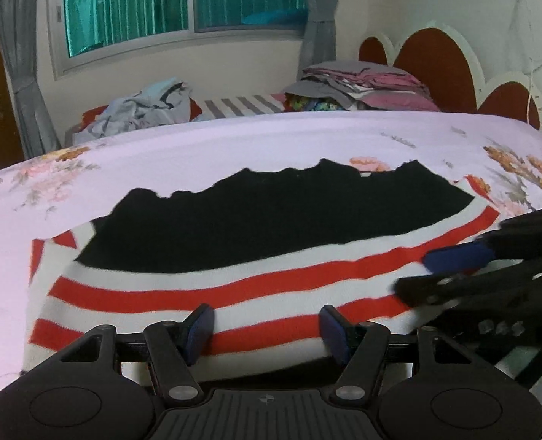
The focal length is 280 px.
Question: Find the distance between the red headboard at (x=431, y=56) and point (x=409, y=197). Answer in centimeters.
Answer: 145.7 centimeters.

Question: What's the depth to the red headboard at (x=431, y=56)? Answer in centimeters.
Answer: 118.1 centimeters.

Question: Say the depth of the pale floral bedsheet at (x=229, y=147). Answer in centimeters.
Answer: 36.7 centimeters.

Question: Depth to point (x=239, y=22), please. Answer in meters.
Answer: 1.514 meters.

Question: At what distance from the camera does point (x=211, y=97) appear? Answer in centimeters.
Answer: 165.8 centimeters.

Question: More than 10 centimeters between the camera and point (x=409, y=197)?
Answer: Yes.

